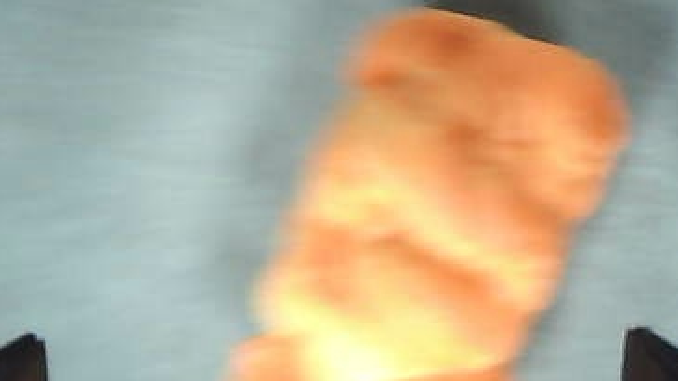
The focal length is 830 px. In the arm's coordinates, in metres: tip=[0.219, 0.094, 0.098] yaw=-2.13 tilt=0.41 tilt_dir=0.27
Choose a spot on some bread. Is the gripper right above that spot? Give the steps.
Bread: pixel (420, 261)
Where the gripper would land: (396, 298)
Offset right in the picture ~ 0.004 m
Offset up in the picture ~ 0.006 m
Picture right, in the arm's axes = (cos(yaw), sin(yaw)) = (cos(-2.13), sin(-2.13)) = (-0.531, -0.848)
Picture up, in the arm's axes = (-sin(yaw), cos(yaw)) = (0.848, -0.531)
Move = offset right * picture right + offset up * picture up = 0.004 * (-0.531, -0.848) + 0.006 * (0.848, -0.531) = (0.003, -0.007) m
New position = tip + move = (0.219, 0.094) + (0.003, -0.007) = (0.222, 0.087) m
Distance to move = sqrt(0.003**2 + (-0.007)**2) = 0.008 m
Lined up (within 0.02 m)? 0.008 < 0.02, so yes
